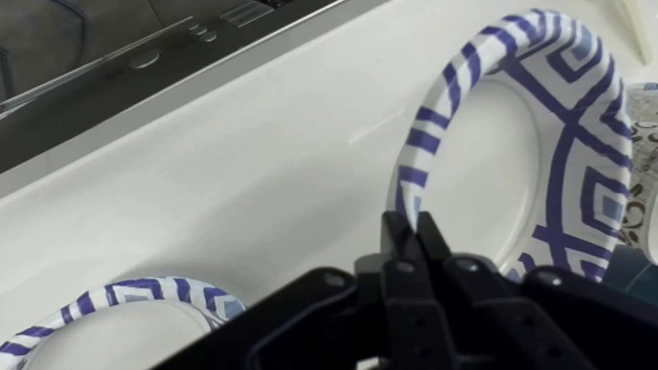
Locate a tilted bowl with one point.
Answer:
(487, 165)

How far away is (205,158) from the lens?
0.861 ft

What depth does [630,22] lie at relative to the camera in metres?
0.390

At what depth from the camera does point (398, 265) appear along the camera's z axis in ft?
0.418

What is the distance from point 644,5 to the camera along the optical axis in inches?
15.56

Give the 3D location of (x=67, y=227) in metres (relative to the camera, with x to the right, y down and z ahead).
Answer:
(-0.126, 0.020, 0.240)

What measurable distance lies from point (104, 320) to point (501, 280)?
0.220 metres

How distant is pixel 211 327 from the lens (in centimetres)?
28.6

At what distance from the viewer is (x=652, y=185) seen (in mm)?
279

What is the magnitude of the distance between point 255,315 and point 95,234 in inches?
6.81

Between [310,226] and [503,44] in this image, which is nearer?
[503,44]

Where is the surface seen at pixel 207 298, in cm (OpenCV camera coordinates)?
(-6.1, 5.6, 25.0)

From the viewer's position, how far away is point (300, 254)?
0.315 meters

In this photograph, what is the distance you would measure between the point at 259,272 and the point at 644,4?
0.356 meters

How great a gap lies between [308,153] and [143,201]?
95mm

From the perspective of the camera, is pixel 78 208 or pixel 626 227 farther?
pixel 626 227

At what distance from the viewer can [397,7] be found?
29.3cm

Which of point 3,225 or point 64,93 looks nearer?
point 3,225
